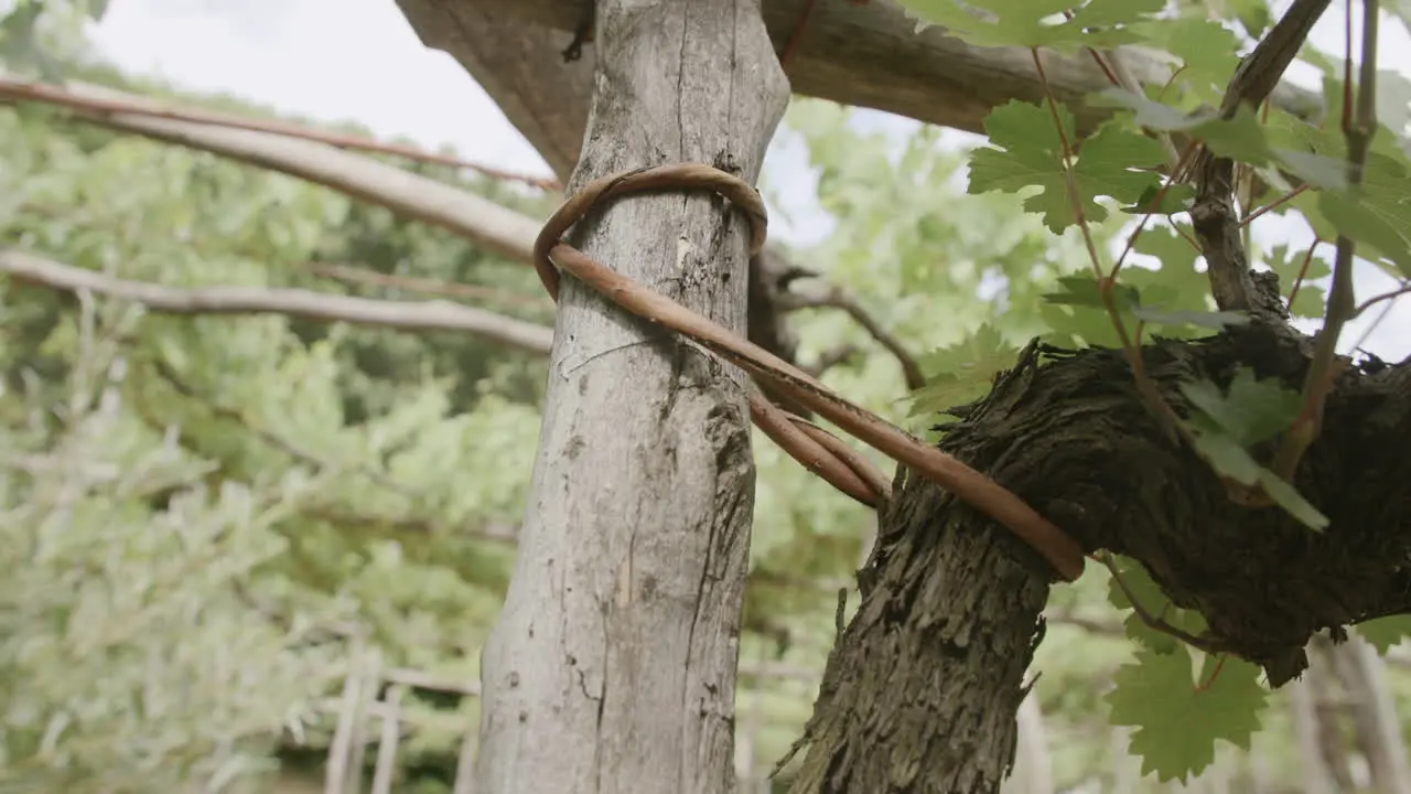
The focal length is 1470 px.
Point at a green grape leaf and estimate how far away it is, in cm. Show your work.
Pixel: (1044, 160)
Opposite edges: (972, 153), (1155, 175)
Size in the image = √((1155 − 972)² + (175 − 153)²) = 184 px
Actual size ≈ 10.1 cm
Depth = focal length × actual size ÷ size in the image = 1470 × 10.1 ÷ 184 = 80.7 cm
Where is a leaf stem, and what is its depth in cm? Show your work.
Pixel: (1107, 279)
Opposite edges: (1031, 50), (1172, 437)
Size in the image = √((1172 − 1031)² + (437 − 50)²) = 412 px
Actual size ≈ 19.8 cm
Depth = focal length × actual size ÷ size in the image = 1470 × 19.8 ÷ 412 = 70.6 cm
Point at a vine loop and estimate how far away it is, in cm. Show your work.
Pixel: (787, 375)
Opposite edges: (568, 201), (1076, 578)
Size in the image = √((1076 − 568)² + (578 − 201)²) = 633 px
Actual size ≈ 33.0 cm
Depth = focal length × actual size ÷ size in the image = 1470 × 33.0 ÷ 633 = 76.6 cm
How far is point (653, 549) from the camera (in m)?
0.72
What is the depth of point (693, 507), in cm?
74.3
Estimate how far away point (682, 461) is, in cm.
75.2
